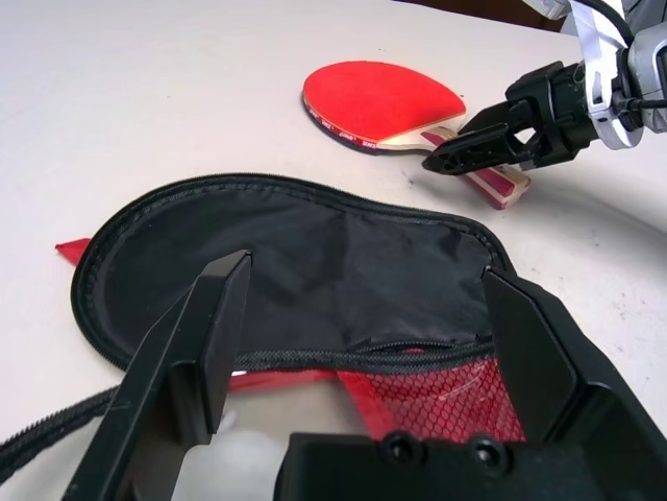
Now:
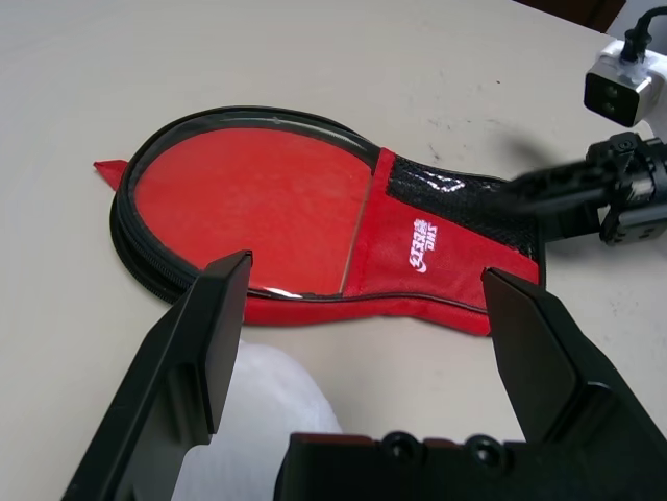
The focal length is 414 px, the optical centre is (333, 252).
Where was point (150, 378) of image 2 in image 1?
on the gripper
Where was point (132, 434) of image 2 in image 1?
on the gripper
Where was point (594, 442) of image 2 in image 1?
on the gripper
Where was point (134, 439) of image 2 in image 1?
on the gripper
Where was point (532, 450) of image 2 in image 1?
on the gripper
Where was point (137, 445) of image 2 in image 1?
on the gripper
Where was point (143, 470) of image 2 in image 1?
on the gripper
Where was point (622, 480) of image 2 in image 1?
on the gripper
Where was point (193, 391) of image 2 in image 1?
on the gripper
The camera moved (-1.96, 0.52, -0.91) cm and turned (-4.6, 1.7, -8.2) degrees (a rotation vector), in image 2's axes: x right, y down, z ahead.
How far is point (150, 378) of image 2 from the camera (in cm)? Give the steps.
In image 1: it moves with the camera, so can't triangulate
Depth by eye ≈ 7.4 cm
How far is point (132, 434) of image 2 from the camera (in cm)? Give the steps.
In image 1: it moves with the camera, so can't triangulate
Depth by eye ≈ 6.4 cm
